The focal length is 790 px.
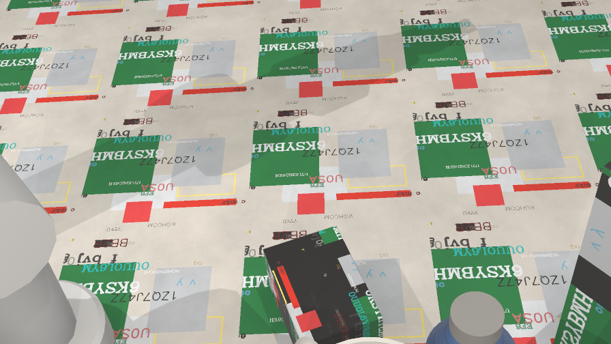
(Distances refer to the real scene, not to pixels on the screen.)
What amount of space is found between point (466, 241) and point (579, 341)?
13.7 cm

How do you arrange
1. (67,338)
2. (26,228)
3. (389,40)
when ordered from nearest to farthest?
(26,228)
(67,338)
(389,40)

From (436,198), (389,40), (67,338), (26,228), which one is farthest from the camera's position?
(389,40)

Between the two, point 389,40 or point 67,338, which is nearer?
point 67,338

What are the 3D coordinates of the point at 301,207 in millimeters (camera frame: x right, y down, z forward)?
(-3, 31, 692)

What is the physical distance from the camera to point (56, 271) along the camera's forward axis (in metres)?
0.663

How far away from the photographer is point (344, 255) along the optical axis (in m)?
0.591

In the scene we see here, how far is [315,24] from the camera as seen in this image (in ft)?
2.879

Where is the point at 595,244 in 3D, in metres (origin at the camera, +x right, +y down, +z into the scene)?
(0.175, 0.043, 0.475)

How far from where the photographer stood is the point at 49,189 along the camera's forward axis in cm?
73.1

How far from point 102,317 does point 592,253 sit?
34.9cm

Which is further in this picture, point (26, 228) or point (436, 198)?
point (436, 198)

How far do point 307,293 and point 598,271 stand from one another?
0.199 m

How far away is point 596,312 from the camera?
1.671ft

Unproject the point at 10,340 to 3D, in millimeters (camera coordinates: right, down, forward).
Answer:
(-202, 115, 538)

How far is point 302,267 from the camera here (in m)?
0.586

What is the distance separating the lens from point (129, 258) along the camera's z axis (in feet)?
2.189

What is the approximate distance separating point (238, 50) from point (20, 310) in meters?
0.421

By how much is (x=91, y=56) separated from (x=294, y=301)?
43.8cm

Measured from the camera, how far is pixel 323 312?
557mm

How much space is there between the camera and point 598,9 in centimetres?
85.9

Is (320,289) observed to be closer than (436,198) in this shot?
Yes

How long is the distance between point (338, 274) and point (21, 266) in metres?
0.221
